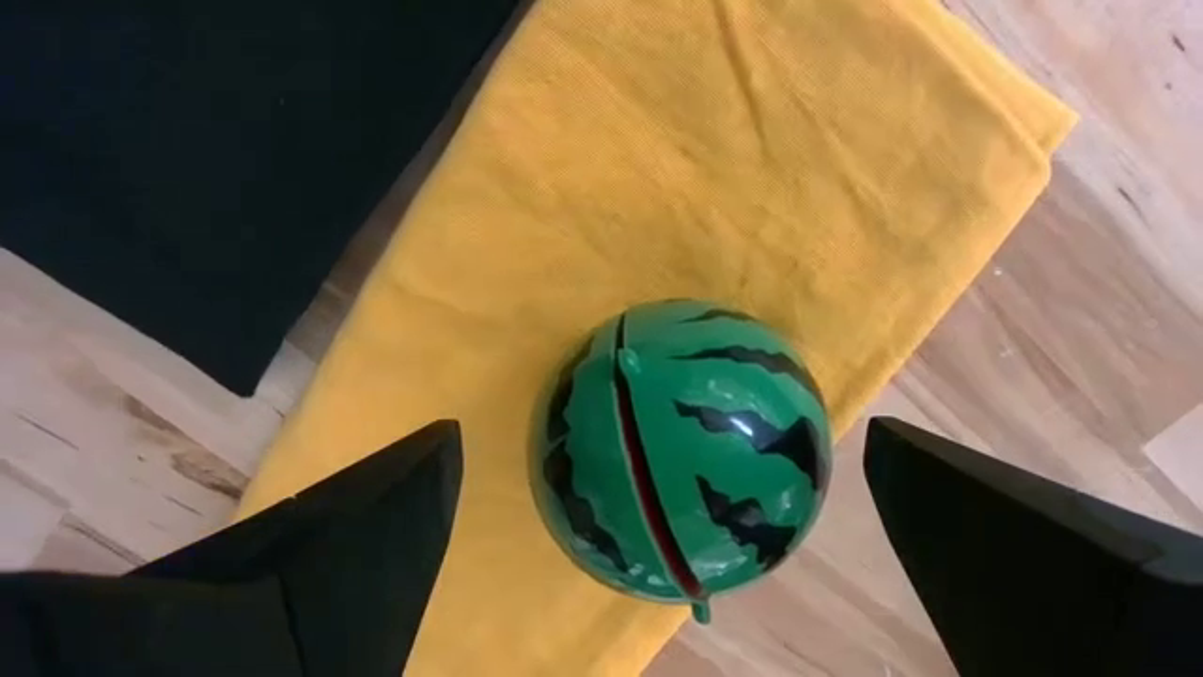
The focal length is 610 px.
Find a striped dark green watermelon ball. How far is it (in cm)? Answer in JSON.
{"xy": [683, 454], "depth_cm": 10.4}
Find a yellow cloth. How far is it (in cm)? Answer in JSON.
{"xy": [771, 157], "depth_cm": 13.7}
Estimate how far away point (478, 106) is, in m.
0.13
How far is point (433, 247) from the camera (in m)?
0.14
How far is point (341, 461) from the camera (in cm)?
16.1
